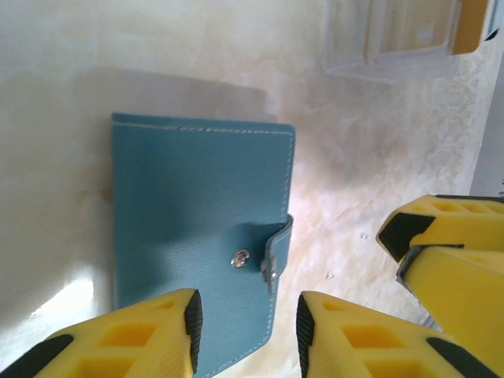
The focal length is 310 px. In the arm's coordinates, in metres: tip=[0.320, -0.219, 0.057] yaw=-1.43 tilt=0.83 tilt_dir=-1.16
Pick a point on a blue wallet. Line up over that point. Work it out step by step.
Blue wallet: at (203, 222)
Where the gripper would land: (195, 273)
Offset right in the picture ≈ 0.004 m
Offset up in the picture ≈ 0.019 m
Picture right, in the arm's axes = (cos(yaw), sin(yaw)) = (cos(-1.43), sin(-1.43)) = (0.140, -0.990)
Picture up, in the arm's axes = (-sin(yaw), cos(yaw)) = (0.990, 0.140)
Move = offset right × picture right + offset up × picture up = 0.004 × (0.140, -0.990) + 0.019 × (0.990, 0.140) = (0.019, -0.001) m
Target = tip + move = (0.320, -0.219) + (0.019, -0.001) = (0.339, -0.220) m
Length of the move = √(0.019² + (-0.001)²) = 0.019 m
Lined up to begin with (within 0.02 m)? 0.019 < 0.02, so yes
